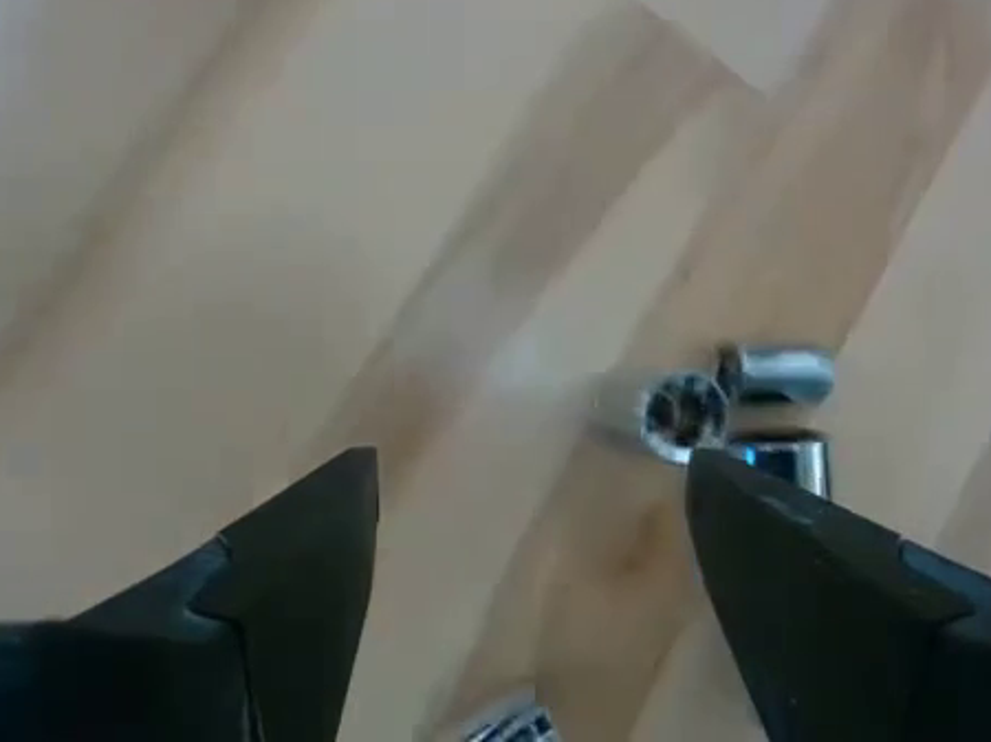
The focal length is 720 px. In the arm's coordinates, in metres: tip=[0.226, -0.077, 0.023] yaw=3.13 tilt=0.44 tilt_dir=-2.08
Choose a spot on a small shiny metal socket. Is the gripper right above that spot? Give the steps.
Small shiny metal socket: pixel (769, 375)
Going straight down, the gripper lands at: (485, 453)
Error right in the image ≈ 0.055 m
Error up in the image ≈ 0.016 m
Image right, in the arm's axes = (cos(yaw), sin(yaw)) = (cos(3.13), sin(3.13)) = (-1.000, 0.012)
Image up, in the arm's axes = (-sin(yaw), cos(yaw)) = (-0.012, -1.000)
Move = error right × image right + error up × image up = 0.055 × (-1.000, 0.012) + 0.016 × (-0.012, -1.000) = (-0.055, -0.015) m
New position = tip + move = (0.226, -0.077) + (-0.055, -0.015) = (0.171, -0.092) m
Distance to move = √((-0.055)² + (-0.015)²) = 0.057 m
Lined up (within 0.02 m)? 0.057 ≥ 0.02, so no
